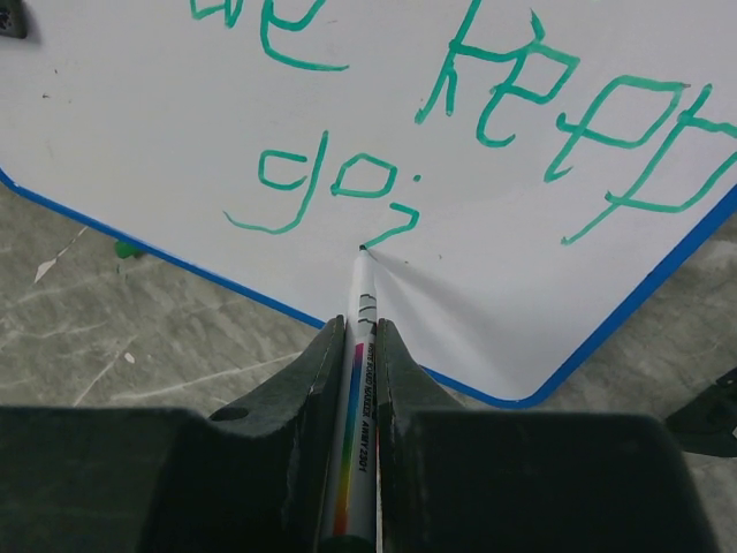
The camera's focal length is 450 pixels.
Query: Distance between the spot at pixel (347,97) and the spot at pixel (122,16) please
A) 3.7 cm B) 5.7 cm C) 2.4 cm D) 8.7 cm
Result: D
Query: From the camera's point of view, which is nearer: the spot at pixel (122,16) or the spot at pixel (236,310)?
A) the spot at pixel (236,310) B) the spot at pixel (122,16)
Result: B
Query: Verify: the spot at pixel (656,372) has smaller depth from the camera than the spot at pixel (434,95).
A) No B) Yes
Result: A
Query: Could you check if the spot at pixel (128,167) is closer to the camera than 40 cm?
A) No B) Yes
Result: B
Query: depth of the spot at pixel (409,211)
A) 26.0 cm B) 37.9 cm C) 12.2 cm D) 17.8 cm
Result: D
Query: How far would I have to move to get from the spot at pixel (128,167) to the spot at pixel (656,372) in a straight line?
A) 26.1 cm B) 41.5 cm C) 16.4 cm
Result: A
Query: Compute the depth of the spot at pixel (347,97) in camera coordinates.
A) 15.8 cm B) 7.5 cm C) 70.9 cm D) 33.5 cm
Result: A
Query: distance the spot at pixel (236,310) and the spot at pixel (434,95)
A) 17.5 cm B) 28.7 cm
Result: A
